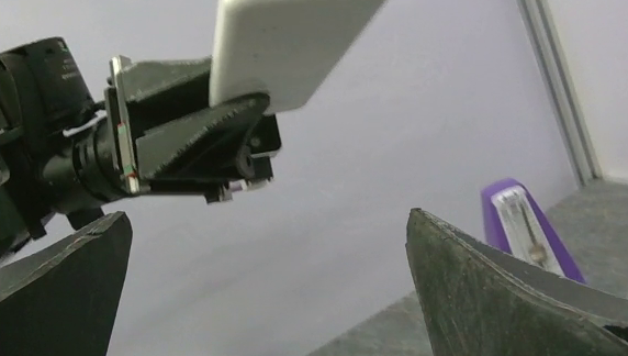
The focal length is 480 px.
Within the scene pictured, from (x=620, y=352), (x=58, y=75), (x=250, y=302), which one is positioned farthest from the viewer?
(x=250, y=302)

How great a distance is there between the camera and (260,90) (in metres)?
0.21

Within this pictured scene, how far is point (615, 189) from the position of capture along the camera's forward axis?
31.47 inches

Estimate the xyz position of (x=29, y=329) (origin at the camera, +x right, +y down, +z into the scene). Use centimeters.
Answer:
(-5.3, 2.8, 8.4)

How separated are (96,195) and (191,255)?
1.398ft

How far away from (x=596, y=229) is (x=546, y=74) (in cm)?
27.7

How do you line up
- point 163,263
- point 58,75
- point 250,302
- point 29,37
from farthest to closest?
point 250,302 > point 163,263 > point 29,37 > point 58,75

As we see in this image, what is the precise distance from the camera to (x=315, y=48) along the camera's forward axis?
179mm

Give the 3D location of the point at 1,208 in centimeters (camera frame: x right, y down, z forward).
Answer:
(-20.8, 2.0, 29.7)

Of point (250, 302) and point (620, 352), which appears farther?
point (250, 302)

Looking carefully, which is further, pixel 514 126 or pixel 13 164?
pixel 514 126

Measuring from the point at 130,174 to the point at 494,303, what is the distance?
0.667 ft

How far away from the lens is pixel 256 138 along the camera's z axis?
36.0cm

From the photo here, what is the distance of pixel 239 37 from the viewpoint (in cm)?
15.5

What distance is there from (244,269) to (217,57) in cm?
60.3

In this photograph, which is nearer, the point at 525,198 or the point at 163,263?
the point at 525,198

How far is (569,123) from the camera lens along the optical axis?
85.7cm

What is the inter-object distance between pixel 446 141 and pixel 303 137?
0.25 meters

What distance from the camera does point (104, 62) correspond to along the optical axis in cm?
63.3

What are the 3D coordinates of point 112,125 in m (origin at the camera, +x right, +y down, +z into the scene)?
(-0.112, -0.029, 0.253)

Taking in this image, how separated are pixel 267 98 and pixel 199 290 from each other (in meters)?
0.57

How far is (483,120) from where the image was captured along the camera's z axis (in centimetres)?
82.5

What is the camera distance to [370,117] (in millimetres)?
765
